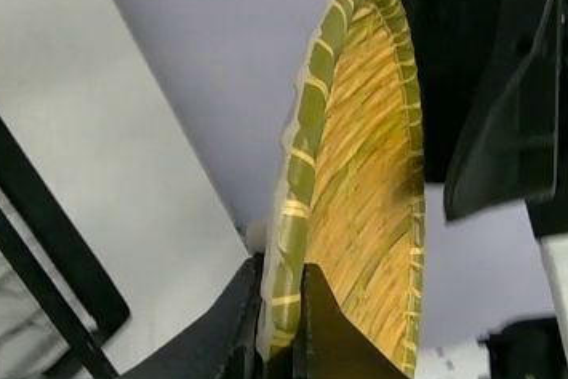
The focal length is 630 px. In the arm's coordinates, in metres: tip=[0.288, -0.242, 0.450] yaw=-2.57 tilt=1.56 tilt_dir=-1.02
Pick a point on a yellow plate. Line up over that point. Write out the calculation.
Yellow plate: pixel (349, 205)
Going straight down, the gripper lands: left of the image
Error right in the image: about 0.037 m
Error up in the image: about 0.045 m
Image right, in the arm's axes = (cos(yaw), sin(yaw)) = (cos(-2.57), sin(-2.57)) = (-0.841, -0.541)
Image up, in the arm's axes = (-sin(yaw), cos(yaw)) = (0.541, -0.841)
Move = error right * image right + error up * image up = 0.037 * (-0.841, -0.541) + 0.045 * (0.541, -0.841) = (-0.007, -0.058) m
Target = tip + move = (0.288, -0.242) + (-0.007, -0.058) = (0.281, -0.300) m
Length of the move = sqrt((-0.007)^2 + (-0.058)^2) = 0.058 m
Lined up already (within 0.02 m)? 0.058 >= 0.02, so no
